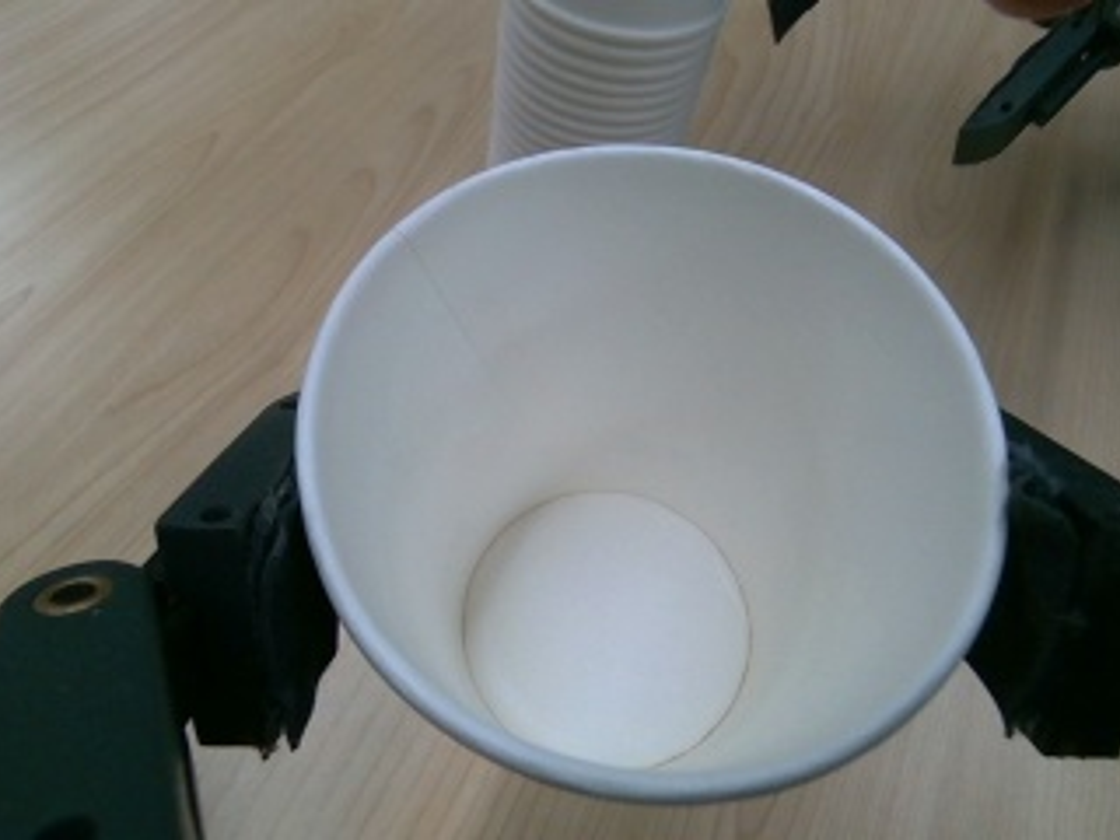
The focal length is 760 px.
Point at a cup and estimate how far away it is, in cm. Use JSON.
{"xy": [652, 439], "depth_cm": 13.0}
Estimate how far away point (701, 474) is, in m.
0.131
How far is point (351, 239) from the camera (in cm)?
29.3
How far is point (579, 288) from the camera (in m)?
0.104
